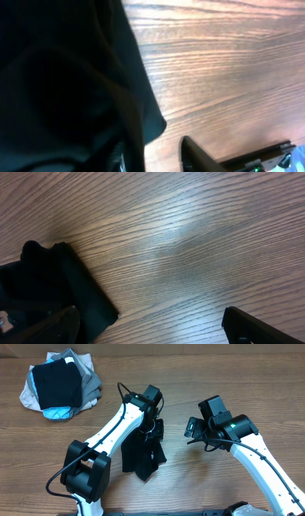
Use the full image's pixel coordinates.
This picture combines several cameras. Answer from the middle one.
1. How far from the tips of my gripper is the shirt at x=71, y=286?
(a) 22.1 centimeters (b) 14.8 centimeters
(a) 22.1 centimeters
